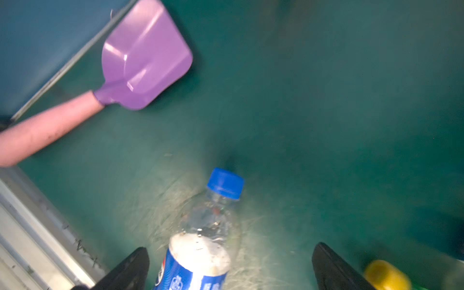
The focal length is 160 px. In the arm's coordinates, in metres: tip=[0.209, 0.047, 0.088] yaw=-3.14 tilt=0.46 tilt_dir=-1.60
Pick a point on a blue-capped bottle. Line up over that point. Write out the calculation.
Blue-capped bottle: pixel (205, 239)
Where the gripper would land: (226, 222)
Error right in the picture ≈ -0.016 m
Error up in the picture ≈ -0.010 m
Picture right, in the arm's axes = (cos(yaw), sin(yaw)) = (cos(-3.14), sin(-3.14)) = (-1.000, -0.002)
Picture up, in the arm's axes = (-sin(yaw), cos(yaw)) = (0.002, -1.000)
Move = error right × picture right + error up × picture up = -0.016 × (-1.000, -0.002) + (-0.010) × (0.002, -1.000) = (0.016, 0.010) m
Target = tip + move = (0.209, 0.047) + (0.016, 0.010) = (0.225, 0.057) m
Length of the move = √(0.016² + 0.010²) = 0.019 m
Lined up before moving (within 0.02 m)? 0.019 < 0.02, so yes
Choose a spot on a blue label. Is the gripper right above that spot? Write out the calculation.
Blue label: pixel (176, 278)
Where the gripper would land: (226, 222)
Error right in the picture ≈ -0.038 m
Error up in the picture ≈ -0.036 m
Picture right, in the arm's axes = (cos(yaw), sin(yaw)) = (cos(-3.14), sin(-3.14)) = (-1.000, -0.002)
Picture up, in the arm's axes = (-sin(yaw), cos(yaw)) = (0.002, -1.000)
Move = error right × picture right + error up × picture up = -0.038 × (-1.000, -0.002) + (-0.036) × (0.002, -1.000) = (0.038, 0.036) m
Target = tip + move = (0.209, 0.047) + (0.038, 0.036) = (0.247, 0.083) m
Length of the move = √(0.038² + 0.036²) = 0.052 m
Lined up (within 0.02 m)? 0.052 ≥ 0.02, so no
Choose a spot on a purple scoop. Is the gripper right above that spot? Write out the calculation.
Purple scoop: pixel (147, 57)
Where the gripper would land: (226, 222)
Error right in the picture ≈ -0.075 m
Error up in the picture ≈ 0.137 m
Picture right, in the arm's axes = (cos(yaw), sin(yaw)) = (cos(-3.14), sin(-3.14)) = (-1.000, -0.002)
Picture up, in the arm's axes = (-sin(yaw), cos(yaw)) = (0.002, -1.000)
Move = error right × picture right + error up × picture up = -0.075 × (-1.000, -0.002) + 0.137 × (0.002, -1.000) = (0.075, -0.137) m
Target = tip + move = (0.209, 0.047) + (0.075, -0.137) = (0.284, -0.090) m
Length of the move = √(0.075² + (-0.137)²) = 0.156 m
Lined up (within 0.02 m)? 0.156 ≥ 0.02, so no
